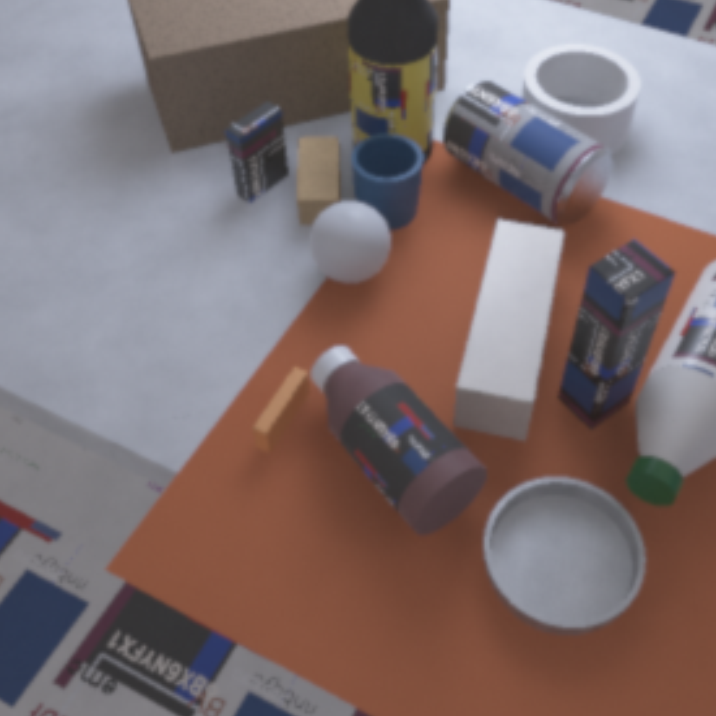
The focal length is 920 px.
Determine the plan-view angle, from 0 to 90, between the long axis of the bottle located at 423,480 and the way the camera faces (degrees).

around 34°

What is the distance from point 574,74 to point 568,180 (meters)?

around 0.174 metres

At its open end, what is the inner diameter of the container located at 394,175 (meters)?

around 0.045 metres

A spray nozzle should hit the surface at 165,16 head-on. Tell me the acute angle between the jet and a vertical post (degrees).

around 0°

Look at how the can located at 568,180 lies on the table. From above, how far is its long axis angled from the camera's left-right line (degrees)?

around 46°

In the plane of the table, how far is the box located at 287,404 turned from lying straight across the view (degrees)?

around 62°

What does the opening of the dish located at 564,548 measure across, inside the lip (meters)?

around 0.084 metres

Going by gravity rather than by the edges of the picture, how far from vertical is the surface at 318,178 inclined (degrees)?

around 90°

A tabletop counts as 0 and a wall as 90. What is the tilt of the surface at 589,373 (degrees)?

around 90°

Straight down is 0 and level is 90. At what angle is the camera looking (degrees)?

around 36°

